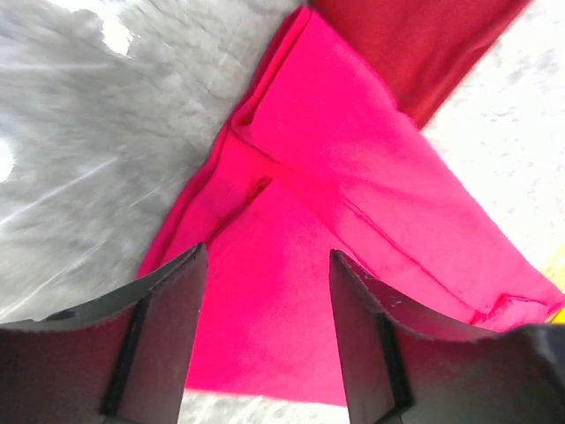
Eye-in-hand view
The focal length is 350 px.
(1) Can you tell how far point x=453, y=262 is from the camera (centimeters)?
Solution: Around 35.0 cm.
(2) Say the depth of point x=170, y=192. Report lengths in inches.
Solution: Point x=170, y=192 sits about 7.1 in away.
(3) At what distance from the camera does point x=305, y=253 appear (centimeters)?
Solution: That's 24.1 cm.
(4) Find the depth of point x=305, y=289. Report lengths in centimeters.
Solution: Estimated at 25.6 cm.
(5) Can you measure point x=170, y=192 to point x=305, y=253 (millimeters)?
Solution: It comes to 104 mm.
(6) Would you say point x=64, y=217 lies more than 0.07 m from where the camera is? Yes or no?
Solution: Yes.
